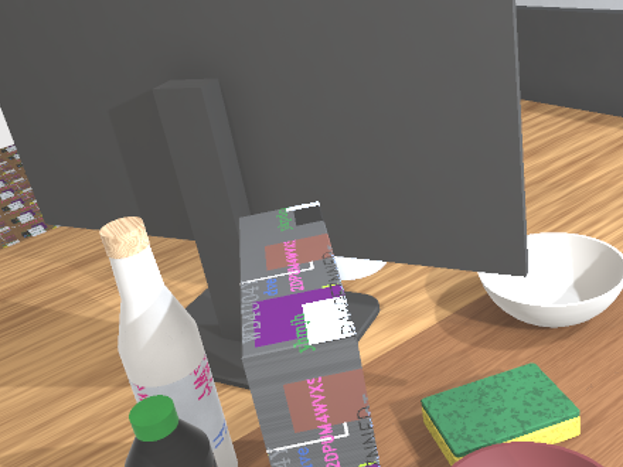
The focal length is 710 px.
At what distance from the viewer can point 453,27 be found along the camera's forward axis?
19.48 inches

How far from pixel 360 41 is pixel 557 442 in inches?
13.43

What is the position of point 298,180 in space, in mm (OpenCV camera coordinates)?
(-12, -47, 627)

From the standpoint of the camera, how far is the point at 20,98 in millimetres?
756

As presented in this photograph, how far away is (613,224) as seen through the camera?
32.60 inches

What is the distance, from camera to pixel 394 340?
0.70 meters

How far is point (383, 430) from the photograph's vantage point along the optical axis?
1.954 ft

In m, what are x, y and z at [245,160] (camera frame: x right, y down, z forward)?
(-0.060, -0.066, 0.645)

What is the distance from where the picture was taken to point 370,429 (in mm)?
373

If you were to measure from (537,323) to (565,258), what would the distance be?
4.34 inches

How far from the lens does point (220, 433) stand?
0.56m

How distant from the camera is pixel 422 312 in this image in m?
0.74

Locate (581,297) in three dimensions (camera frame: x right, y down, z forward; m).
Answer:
(0.267, 0.064, 0.704)

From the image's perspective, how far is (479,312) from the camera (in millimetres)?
721
